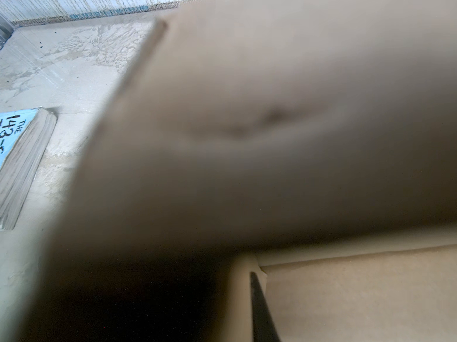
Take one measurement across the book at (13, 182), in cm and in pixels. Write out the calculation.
Physical size ≈ 12.9 cm
Edges: (13, 111), (13, 226)
Apparent size = 226 − 111 = 115 px
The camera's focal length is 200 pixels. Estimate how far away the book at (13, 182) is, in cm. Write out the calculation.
Depth = focal length × physical size ÷ apparent size = 200 × 12.9 ÷ 115 = 22.4 cm
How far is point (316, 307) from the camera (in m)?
0.142
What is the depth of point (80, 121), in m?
0.242
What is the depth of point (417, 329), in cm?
13.0
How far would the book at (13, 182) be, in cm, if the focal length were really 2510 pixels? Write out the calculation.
Depth = focal length × physical size ÷ apparent size = 2510 × 12.9 ÷ 115 = 281.6 cm
